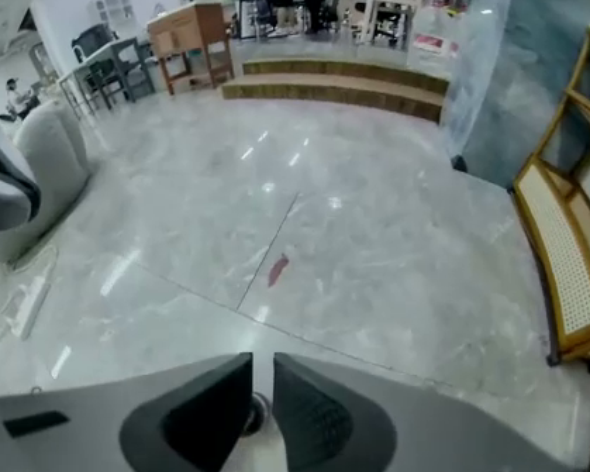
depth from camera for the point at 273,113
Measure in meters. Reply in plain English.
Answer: The depth of the point at 273,113 is 1.151 m.
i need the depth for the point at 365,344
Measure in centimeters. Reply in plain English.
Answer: The camera is separated from the point at 365,344 by 39.7 cm.
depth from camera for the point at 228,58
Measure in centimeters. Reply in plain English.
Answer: Along the camera's viewing axis, the point at 228,58 is 177.3 cm out.
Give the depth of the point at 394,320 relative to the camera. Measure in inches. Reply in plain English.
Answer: The point at 394,320 sits 16.8 in from the camera.
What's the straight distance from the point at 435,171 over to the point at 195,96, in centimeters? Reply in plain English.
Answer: The distance separating the point at 435,171 and the point at 195,96 is roughly 197.6 cm.
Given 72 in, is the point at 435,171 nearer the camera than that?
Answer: Yes.
